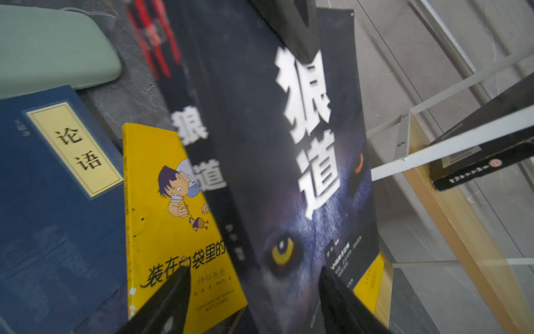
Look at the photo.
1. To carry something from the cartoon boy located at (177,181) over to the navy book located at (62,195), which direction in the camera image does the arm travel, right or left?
left
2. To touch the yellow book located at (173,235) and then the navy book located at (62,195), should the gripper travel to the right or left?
left
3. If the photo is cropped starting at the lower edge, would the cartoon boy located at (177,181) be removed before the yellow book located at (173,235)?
no
